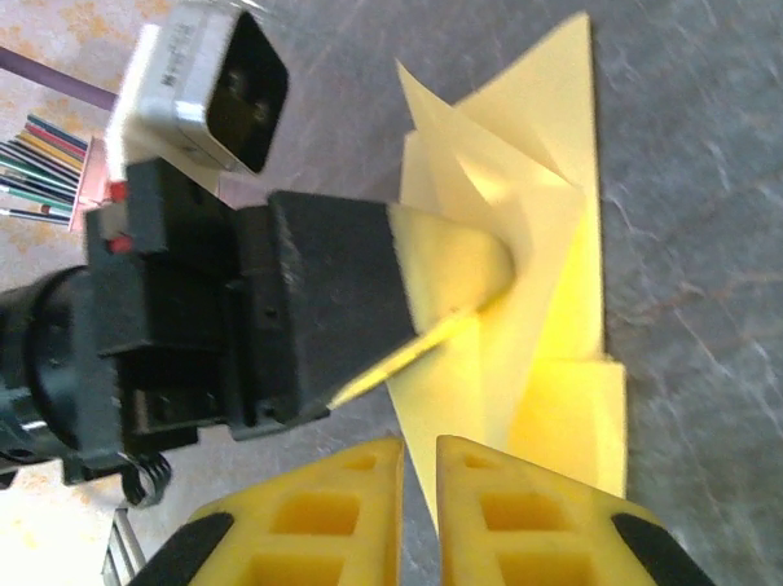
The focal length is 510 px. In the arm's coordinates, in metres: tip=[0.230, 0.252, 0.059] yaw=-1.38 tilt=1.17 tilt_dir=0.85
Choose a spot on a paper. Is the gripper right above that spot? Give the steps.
Paper: pixel (501, 162)
Spot straight below the gripper: (587, 460)
Gap right in the picture ≈ -0.014 m
Gap up in the picture ≈ 0.086 m
Picture right, in the arm's axes = (cos(yaw), sin(yaw)) = (cos(-1.38), sin(-1.38)) = (0.190, -0.982)
Picture up, in the arm's axes = (-sin(yaw), cos(yaw)) = (0.982, 0.190)
Move = gap right · picture right + gap up · picture up = -0.014 · (0.190, -0.982) + 0.086 · (0.982, 0.190) = (0.082, 0.030) m
New position = tip + move = (0.230, 0.252) + (0.082, 0.030) = (0.312, 0.282) m
Distance to move = √(0.082² + 0.030²) = 0.087 m
Lined up (within 0.02 m)? 0.087 ≥ 0.02, so no
